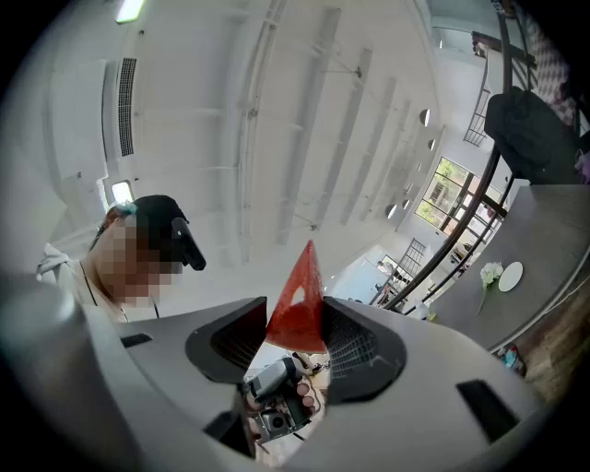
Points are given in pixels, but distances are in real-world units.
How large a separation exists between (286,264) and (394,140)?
556.1 cm

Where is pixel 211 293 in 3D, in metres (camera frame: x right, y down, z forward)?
(-1.899, 1.431, 2.739)

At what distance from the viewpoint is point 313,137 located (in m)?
2.499

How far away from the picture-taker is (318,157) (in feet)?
9.488

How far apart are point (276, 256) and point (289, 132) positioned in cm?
285.6

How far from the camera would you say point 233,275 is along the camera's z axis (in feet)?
9.623

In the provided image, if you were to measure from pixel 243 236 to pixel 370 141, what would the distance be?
442.9cm

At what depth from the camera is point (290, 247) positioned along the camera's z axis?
3.914 meters

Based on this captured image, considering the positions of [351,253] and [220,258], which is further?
[351,253]

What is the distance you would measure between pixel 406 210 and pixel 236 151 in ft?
25.327

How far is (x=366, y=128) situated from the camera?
311.8cm

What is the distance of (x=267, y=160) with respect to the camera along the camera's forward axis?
2.163 m

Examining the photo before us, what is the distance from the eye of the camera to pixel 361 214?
5546 millimetres

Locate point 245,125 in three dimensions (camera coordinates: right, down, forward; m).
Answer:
(-0.631, -1.349, 1.481)

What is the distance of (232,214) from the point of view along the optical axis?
2.232 metres

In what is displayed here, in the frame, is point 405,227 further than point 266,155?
Yes

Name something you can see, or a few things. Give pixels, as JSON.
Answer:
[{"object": "red wedge", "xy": [298, 300]}]

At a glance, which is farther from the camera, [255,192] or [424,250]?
[424,250]
